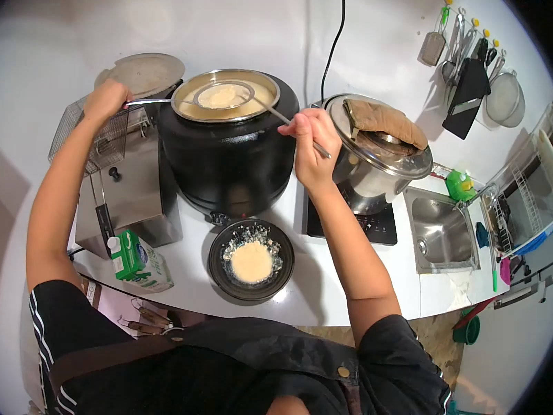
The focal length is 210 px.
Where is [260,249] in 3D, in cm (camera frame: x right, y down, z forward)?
(-4.1, 10.8, 53.1)

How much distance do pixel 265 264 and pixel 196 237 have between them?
0.205m

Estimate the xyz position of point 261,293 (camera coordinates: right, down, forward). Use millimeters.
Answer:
(-30, 192, 444)

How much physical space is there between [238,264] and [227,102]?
1.215 ft

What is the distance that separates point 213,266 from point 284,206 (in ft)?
0.901

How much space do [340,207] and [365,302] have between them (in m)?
0.151

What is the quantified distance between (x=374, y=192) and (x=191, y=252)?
19.08 inches

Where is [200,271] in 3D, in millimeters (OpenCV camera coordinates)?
(-193, 167, 502)

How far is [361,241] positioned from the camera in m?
0.303

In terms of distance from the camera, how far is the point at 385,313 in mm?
249

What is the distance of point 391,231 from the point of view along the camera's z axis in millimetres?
546

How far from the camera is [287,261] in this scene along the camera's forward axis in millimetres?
490

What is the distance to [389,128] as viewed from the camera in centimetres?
39.7

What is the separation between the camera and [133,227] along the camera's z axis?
1.459 ft

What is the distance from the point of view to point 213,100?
35.3 cm

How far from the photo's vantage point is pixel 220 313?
478 millimetres

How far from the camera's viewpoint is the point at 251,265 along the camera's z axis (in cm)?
50.6
